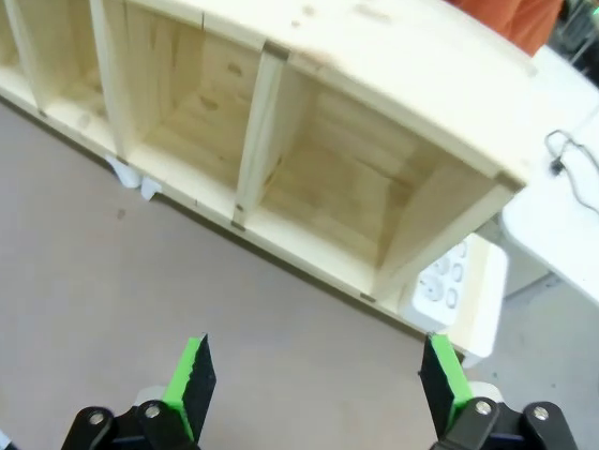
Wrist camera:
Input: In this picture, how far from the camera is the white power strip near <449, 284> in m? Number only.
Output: 0.492
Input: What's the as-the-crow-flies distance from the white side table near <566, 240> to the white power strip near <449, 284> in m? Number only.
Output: 0.499
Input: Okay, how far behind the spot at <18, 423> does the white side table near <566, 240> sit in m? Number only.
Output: 0.405
